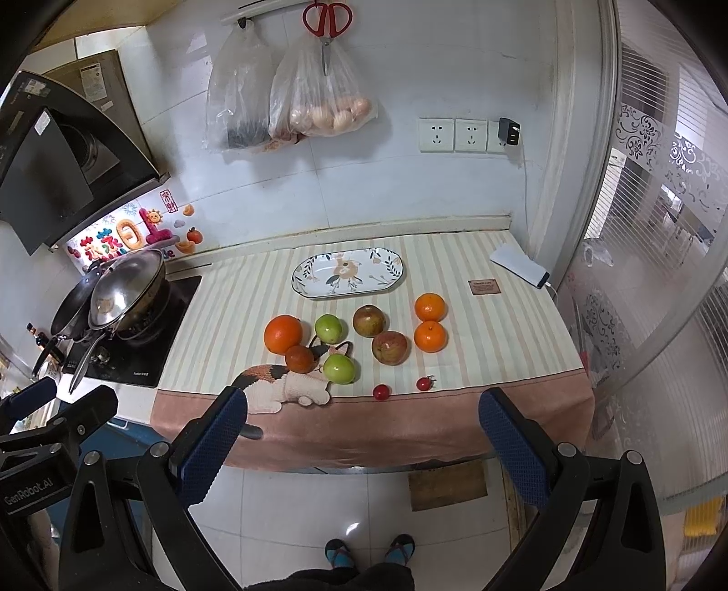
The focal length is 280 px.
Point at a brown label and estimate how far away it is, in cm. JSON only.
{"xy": [478, 286], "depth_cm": 64.1}
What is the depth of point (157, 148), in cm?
53.0
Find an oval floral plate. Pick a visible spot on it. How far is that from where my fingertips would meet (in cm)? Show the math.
Where the fingertips would meet: pixel (363, 386), depth ≈ 12.9 cm
Oval floral plate: pixel (365, 269), depth ≈ 71.2 cm
Forward = object depth - fingertip depth = 71.2 - 12.9 = 58.3 cm
Right of the fingertips ≈ 0.8 cm
Down from the fingertips ≈ -13.6 cm
Straight-line distance = √(forward² + right² + down²) = √(58.3² + 0.8² + (-13.6)²) = 59.9 cm
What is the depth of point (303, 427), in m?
0.473
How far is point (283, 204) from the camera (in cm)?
72.9
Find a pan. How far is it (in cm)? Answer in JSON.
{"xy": [127, 288], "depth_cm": 55.9}
